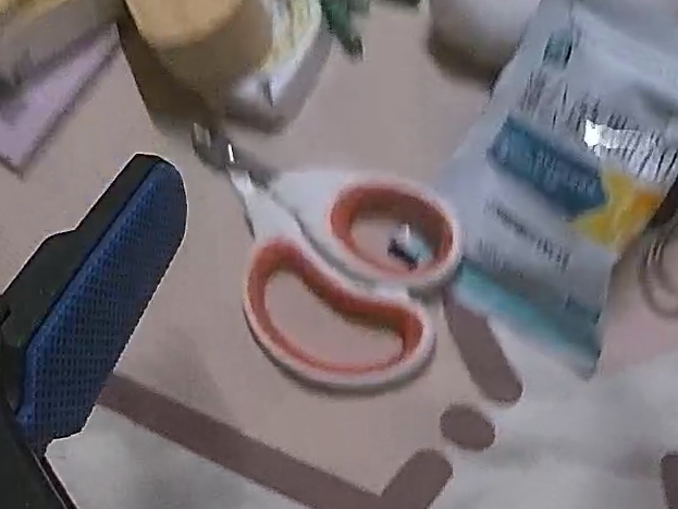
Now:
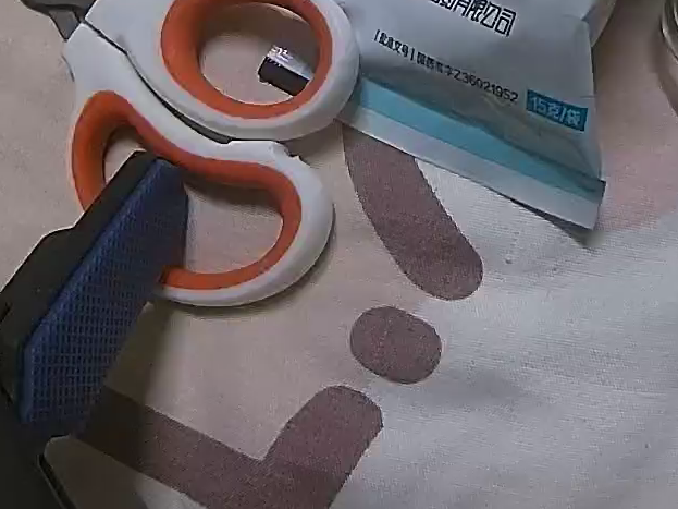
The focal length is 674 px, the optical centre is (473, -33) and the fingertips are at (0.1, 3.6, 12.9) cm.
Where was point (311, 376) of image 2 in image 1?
[412, 441]
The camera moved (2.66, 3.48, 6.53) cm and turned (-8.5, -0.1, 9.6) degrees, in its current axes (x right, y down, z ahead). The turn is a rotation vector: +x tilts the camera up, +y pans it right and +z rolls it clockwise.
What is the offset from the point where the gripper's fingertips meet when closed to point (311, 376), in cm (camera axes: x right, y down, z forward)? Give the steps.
Same point in image 1: (412, 441)
Lens distortion: too large to triangulate
Depth: about 8.4 cm
Right of the camera: about -2.4 cm
Down from the camera: about 6.0 cm
Offset = (right, down, depth) - fingertips = (-2.4, 6.0, 8.4) - (0.1, 3.6, 12.9) = (-2.5, 2.4, -4.5) cm
Between the fingers? maybe
